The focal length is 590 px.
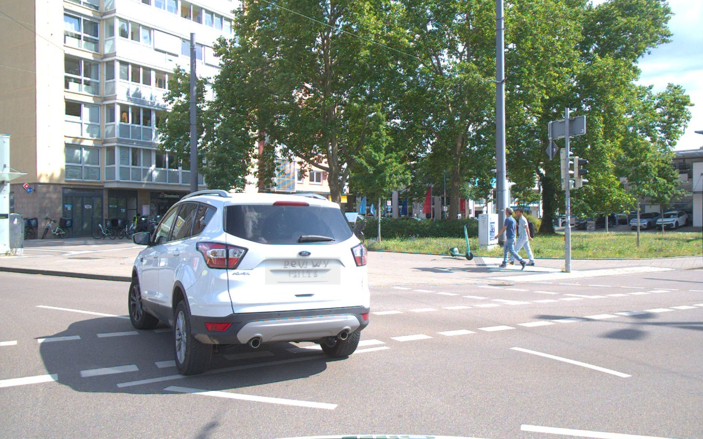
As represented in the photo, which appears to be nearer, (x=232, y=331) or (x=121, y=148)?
(x=232, y=331)

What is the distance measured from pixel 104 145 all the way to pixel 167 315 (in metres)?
36.7

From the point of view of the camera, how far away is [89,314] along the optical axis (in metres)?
8.91

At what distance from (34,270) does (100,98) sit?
26.6 metres

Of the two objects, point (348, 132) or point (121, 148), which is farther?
point (348, 132)

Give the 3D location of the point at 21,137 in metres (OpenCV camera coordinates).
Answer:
(-20.83, -4.63, 36.68)

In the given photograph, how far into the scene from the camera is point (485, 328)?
779cm

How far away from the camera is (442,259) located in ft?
63.1

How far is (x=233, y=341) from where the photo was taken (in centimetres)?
473

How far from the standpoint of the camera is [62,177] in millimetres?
37210

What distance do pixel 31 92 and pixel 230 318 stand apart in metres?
37.4

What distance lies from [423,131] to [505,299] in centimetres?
2577

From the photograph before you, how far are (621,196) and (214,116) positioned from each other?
94.1 ft

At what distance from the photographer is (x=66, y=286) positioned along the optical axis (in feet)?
41.2

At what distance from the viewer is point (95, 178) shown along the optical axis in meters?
39.3

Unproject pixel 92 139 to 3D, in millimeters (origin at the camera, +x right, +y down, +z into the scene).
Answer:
(-17247, -4720, 38476)

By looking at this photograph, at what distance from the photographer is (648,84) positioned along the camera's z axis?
4064 centimetres

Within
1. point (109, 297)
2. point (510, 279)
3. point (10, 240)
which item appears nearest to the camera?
point (109, 297)

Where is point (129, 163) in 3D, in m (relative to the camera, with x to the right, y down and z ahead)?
(-15.38, -3.40, 39.97)

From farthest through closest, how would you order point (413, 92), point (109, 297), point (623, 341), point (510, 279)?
point (413, 92) → point (510, 279) → point (109, 297) → point (623, 341)

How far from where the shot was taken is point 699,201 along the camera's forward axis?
59132 millimetres

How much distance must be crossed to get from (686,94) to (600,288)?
34.8 m

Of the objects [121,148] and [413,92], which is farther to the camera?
[121,148]
